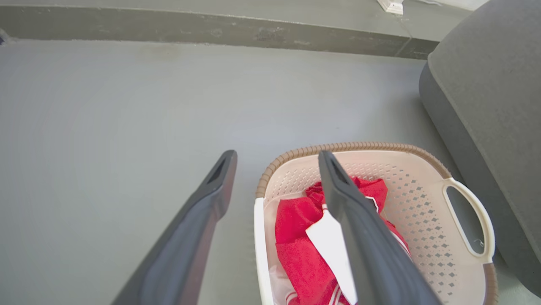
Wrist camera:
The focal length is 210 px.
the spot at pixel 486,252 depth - 237 millimeters
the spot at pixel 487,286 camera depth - 225 millimeters
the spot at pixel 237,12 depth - 466 millimeters
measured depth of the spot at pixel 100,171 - 331 millimeters
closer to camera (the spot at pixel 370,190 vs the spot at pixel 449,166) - the spot at pixel 370,190
